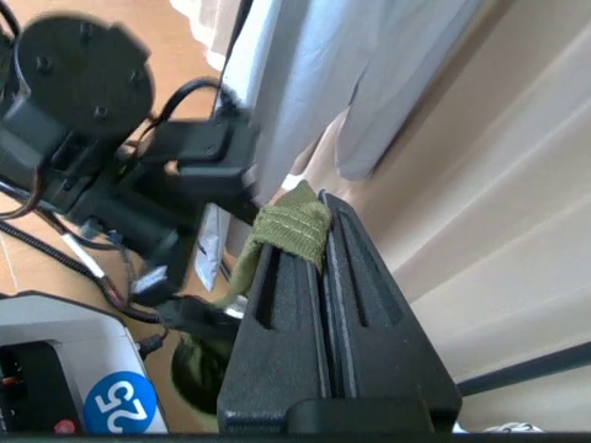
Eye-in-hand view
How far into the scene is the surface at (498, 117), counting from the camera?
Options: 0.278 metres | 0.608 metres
0.608 metres
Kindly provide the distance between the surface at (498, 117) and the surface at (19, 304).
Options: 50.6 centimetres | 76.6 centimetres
76.6 centimetres
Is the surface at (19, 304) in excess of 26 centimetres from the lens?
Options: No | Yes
Yes
